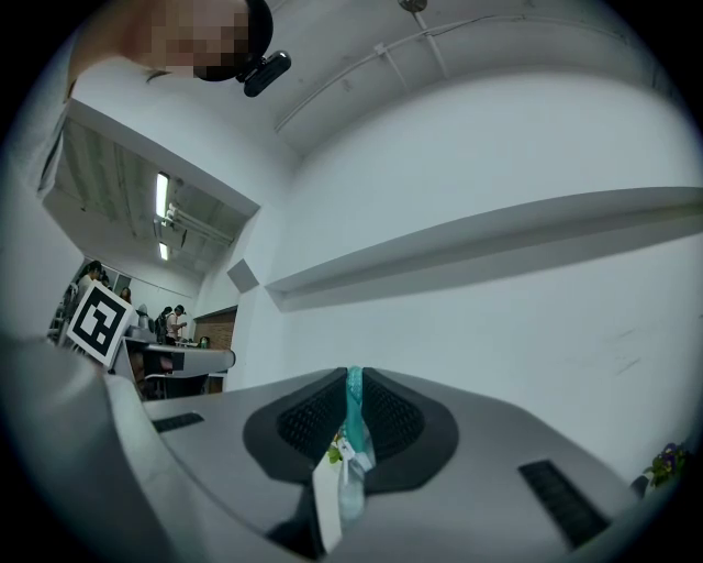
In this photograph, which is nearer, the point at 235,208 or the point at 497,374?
the point at 497,374

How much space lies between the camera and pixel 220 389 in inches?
54.34

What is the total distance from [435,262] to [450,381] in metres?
0.42

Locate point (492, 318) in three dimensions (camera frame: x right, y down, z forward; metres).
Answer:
(0.439, 0.108, 0.430)

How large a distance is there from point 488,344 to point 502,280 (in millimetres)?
214

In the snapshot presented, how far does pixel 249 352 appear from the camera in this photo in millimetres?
870

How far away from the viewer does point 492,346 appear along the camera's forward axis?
403 millimetres

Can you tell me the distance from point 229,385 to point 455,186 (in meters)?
1.71

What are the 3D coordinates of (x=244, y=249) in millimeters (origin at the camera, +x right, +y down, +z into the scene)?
(-765, -245, 1025)

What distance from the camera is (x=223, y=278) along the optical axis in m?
2.12

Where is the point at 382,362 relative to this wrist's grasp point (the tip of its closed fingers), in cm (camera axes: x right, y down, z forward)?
(11.7, 24.5, 48.8)

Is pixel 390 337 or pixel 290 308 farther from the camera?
pixel 290 308

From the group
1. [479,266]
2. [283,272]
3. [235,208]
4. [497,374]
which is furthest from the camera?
[235,208]

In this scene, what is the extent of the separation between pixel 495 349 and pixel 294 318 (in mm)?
997

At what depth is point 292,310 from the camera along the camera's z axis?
1.03 m

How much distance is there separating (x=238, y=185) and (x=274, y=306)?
3.250 feet

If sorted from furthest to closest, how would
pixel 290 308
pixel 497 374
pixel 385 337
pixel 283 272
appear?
1. pixel 290 308
2. pixel 283 272
3. pixel 385 337
4. pixel 497 374

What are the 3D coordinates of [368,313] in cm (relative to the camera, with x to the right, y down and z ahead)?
(6.3, 12.8, 70.1)

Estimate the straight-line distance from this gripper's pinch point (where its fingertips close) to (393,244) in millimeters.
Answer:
532

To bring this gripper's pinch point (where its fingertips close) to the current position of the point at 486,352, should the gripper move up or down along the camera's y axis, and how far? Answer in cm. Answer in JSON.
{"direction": "down", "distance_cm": 15.7}

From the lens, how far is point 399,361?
1.836ft

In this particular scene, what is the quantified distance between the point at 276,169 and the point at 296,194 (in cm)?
43.5

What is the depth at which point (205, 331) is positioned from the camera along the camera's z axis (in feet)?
8.38

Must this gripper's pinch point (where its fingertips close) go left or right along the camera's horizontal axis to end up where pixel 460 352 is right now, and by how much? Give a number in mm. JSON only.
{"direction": "right", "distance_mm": 348}

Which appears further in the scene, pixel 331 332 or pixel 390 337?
pixel 331 332

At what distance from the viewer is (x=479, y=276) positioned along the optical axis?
0.49 meters

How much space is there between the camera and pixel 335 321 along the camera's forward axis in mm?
793
